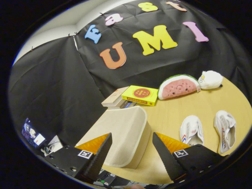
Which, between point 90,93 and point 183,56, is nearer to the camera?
point 183,56

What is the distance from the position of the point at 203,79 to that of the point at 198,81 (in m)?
0.062

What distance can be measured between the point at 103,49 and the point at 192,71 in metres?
1.004

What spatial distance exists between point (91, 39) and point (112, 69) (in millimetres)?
611

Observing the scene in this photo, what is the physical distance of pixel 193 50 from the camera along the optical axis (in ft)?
1.534

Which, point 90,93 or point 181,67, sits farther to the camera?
point 90,93

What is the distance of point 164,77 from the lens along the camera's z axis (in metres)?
0.744

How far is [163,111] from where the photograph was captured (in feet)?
1.517

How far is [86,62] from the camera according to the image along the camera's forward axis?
3.200 feet

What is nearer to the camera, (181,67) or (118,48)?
(181,67)

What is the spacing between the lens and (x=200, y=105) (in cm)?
32.5

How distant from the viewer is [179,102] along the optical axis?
1.508 ft

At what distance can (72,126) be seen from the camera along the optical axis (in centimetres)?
85.8

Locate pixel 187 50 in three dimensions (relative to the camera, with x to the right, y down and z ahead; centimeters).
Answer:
(54.4, -47.2, 50.1)

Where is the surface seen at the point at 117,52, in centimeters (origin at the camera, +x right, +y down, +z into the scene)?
(-9.8, -52.4, 81.0)

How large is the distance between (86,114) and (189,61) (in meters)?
1.343

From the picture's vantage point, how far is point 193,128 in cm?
19.9
